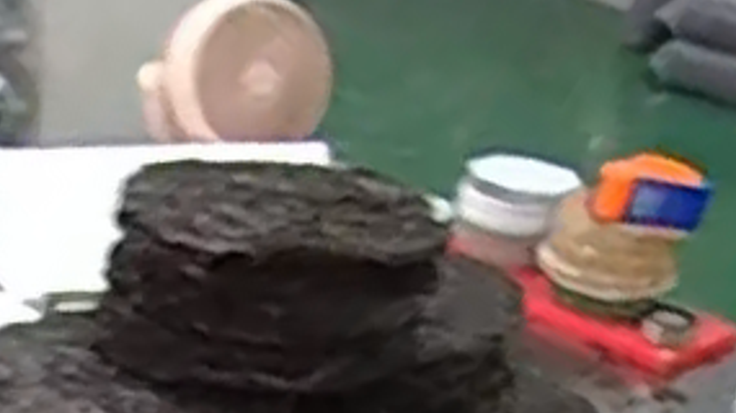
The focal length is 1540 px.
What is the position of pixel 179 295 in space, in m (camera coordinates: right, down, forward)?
(-0.112, 0.053, 0.911)

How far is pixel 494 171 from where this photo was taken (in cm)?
204.1

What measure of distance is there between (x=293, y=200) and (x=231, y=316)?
0.388ft

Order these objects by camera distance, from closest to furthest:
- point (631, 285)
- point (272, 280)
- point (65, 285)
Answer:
point (272, 280), point (65, 285), point (631, 285)

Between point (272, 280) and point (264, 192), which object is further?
point (264, 192)

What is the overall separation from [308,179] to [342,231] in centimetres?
8.8

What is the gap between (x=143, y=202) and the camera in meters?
0.976

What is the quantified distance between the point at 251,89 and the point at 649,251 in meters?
0.568

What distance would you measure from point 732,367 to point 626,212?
0.781ft

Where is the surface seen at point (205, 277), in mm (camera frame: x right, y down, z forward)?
(-96, 42, 904)

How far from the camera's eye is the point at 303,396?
94.3cm

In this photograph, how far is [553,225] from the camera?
6.527ft

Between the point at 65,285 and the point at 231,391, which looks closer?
the point at 231,391

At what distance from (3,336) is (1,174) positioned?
3.434 feet

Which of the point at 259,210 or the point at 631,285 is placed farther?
the point at 631,285

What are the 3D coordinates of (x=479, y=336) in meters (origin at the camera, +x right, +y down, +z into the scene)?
(0.075, 0.088, 1.042)

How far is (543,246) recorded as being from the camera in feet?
6.597

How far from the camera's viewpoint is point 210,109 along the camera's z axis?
2.109m

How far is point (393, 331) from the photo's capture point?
3.188ft

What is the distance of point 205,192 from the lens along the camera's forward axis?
982mm

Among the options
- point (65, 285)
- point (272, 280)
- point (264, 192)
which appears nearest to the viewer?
point (272, 280)

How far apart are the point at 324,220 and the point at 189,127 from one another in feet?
3.477

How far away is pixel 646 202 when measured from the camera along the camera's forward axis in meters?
1.891
